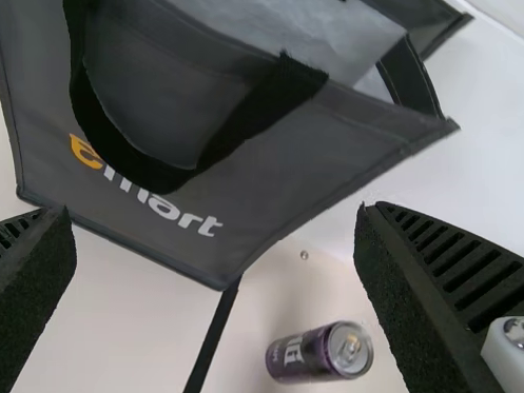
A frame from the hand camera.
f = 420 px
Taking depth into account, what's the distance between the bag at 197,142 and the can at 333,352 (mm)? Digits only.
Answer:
268
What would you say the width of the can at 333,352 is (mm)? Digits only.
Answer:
56
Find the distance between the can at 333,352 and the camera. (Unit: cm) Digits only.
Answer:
41.2
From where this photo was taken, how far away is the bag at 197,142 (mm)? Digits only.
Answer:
270
